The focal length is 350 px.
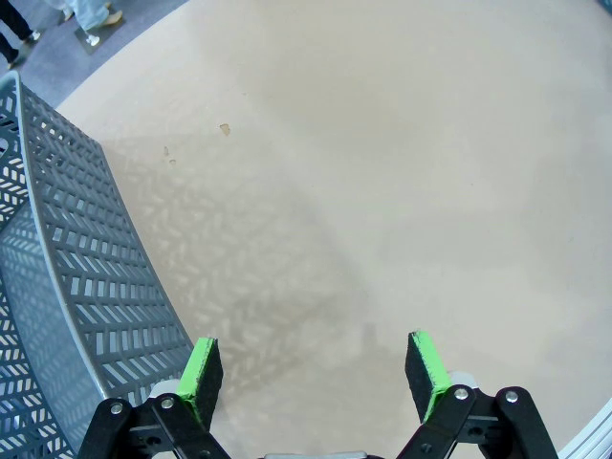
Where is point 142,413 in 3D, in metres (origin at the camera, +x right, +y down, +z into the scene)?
(-0.050, 0.055, 0.087)

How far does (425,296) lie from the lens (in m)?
0.238

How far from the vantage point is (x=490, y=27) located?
0.874 ft

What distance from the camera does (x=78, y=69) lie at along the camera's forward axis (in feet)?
4.869

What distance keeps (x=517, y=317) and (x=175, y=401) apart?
24.3 centimetres

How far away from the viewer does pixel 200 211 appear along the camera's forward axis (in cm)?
27.1

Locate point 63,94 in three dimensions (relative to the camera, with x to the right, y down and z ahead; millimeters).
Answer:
(-1329, -753, 1464)

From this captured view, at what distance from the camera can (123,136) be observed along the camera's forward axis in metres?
0.297

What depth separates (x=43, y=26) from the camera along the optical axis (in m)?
1.679

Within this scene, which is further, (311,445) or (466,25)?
(466,25)

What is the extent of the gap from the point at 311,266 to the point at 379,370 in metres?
0.092

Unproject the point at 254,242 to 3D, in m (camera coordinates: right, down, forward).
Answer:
(-0.038, 0.009, 0.261)

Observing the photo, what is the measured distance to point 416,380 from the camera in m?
0.115

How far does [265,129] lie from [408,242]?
145 mm

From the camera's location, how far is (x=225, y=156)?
0.276 meters

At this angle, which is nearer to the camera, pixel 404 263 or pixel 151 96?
pixel 404 263

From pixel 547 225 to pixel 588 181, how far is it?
6.8cm

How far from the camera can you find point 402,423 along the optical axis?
223mm

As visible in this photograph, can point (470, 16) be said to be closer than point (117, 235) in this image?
No

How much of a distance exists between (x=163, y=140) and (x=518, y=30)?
14.51 inches

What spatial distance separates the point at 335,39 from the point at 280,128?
103 mm
